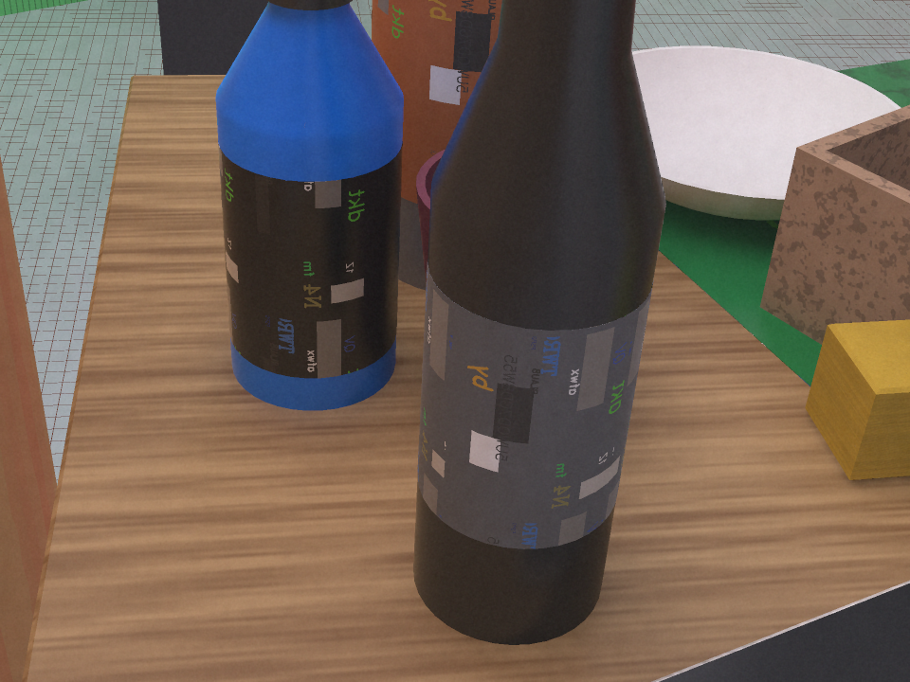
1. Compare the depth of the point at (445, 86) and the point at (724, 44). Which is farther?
the point at (724, 44)
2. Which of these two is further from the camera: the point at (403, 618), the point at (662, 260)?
the point at (662, 260)
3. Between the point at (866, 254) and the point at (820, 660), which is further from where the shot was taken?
the point at (866, 254)
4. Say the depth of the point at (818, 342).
519 millimetres
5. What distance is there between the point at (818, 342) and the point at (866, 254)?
49 millimetres
